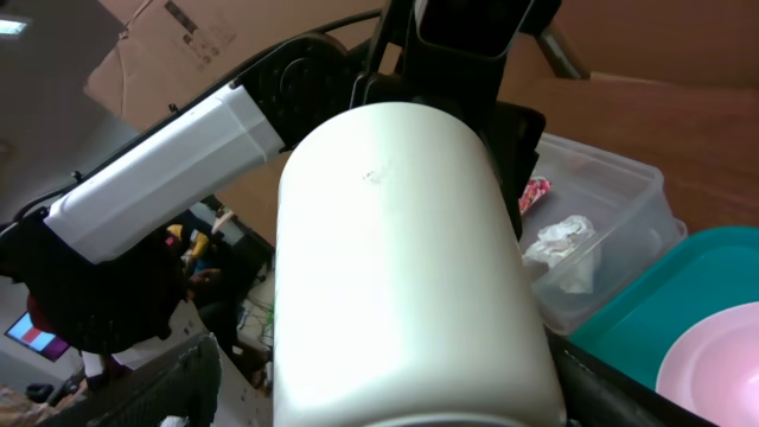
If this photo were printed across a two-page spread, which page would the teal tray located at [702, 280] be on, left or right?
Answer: right
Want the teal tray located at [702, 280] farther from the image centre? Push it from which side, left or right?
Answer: left
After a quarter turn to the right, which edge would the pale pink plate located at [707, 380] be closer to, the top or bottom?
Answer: bottom
